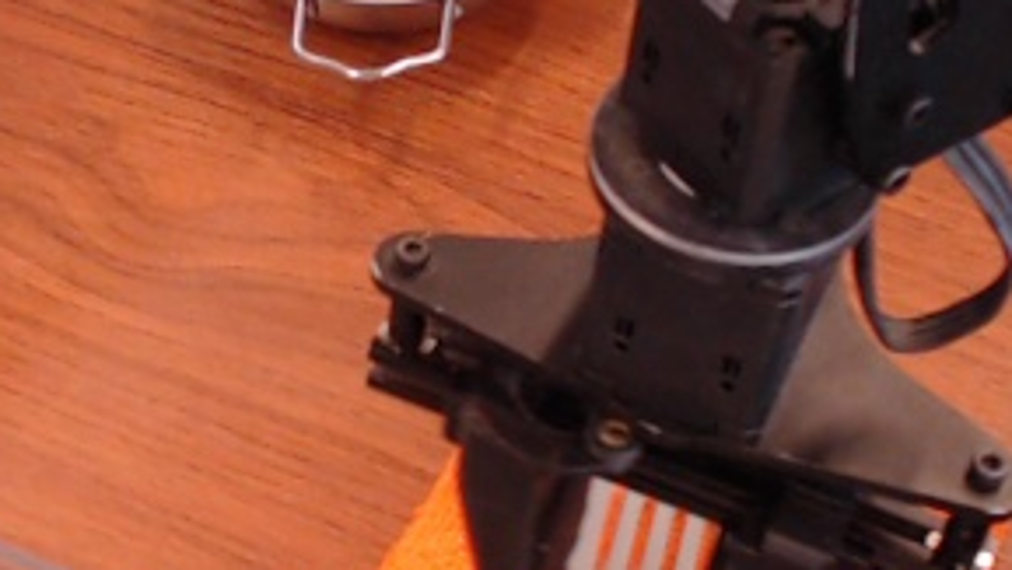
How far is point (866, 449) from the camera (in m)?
0.307
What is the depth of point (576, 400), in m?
0.332
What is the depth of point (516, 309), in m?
0.321
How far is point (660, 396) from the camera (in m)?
0.306
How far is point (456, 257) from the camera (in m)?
0.327
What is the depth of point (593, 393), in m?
0.312
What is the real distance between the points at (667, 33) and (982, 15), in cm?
3.9
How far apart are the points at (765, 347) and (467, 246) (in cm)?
5.8
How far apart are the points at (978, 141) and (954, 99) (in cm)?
1.4
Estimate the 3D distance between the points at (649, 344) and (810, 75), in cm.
6.1
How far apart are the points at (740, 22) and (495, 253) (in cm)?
8.5
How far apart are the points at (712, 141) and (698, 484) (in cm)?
7.7
